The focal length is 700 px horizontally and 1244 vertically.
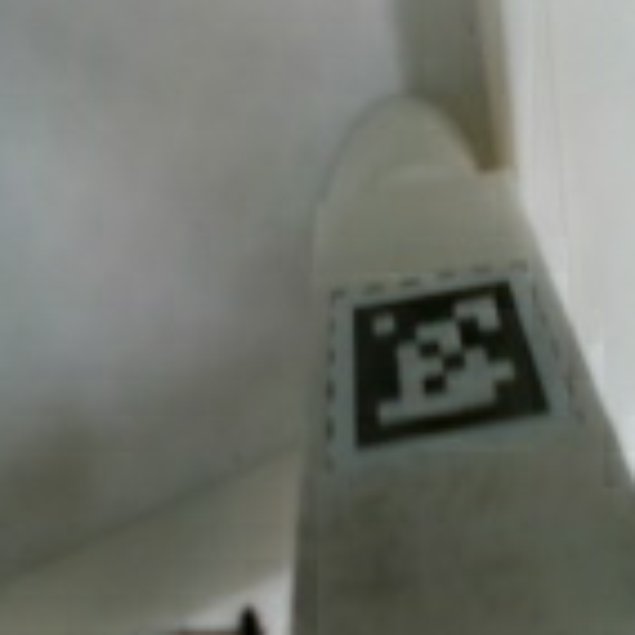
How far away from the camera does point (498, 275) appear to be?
95mm

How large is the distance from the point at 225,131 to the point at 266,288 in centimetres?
1.9

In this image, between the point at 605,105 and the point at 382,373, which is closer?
the point at 382,373

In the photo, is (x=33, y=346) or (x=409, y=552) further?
(x=33, y=346)

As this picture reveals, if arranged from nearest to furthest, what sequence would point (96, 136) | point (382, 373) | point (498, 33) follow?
point (382, 373) → point (498, 33) → point (96, 136)

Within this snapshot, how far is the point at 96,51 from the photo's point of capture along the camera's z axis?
0.441ft

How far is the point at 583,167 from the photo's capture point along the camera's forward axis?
0.113m

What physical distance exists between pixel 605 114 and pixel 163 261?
0.277 ft

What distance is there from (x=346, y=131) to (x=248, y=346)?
3.2cm

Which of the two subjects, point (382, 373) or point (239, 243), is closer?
point (382, 373)

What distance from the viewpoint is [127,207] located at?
0.141m

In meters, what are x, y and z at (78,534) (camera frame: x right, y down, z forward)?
(-0.050, 0.026, 0.156)

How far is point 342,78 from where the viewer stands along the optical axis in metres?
0.135

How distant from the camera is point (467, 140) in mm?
136

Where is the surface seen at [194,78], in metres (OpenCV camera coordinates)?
(-0.023, -0.025, 0.135)

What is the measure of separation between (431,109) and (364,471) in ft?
0.231

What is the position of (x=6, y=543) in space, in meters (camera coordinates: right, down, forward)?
(-0.064, 0.026, 0.157)

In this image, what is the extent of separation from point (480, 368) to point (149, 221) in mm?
80

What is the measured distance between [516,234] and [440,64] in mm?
39

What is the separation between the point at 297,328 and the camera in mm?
146

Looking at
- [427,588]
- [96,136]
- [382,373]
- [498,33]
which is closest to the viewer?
[427,588]

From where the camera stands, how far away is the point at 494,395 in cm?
7.7

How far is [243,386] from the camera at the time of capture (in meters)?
0.149
